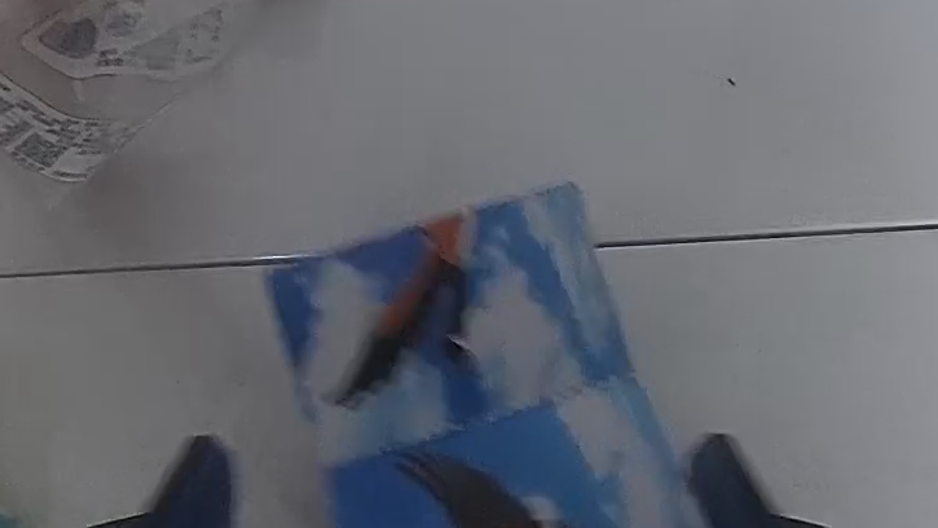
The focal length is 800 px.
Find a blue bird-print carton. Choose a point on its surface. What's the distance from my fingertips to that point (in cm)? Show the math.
Where the fingertips would meet: at (462, 468), depth ≈ 12.9 cm
Blue bird-print carton: at (506, 478), depth ≈ 10.6 cm
Forward = object depth - fingertip depth = 10.6 - 12.9 = -2.3 cm
Right of the fingertips ≈ 0.6 cm
Down from the fingertips ≈ -0.5 cm
Distance = √(forward² + right² + down²) = √((-2.3)² + 0.6² + (-0.5)²) = 2.4 cm
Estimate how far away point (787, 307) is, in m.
0.156
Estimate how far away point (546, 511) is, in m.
0.103
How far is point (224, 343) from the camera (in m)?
0.160
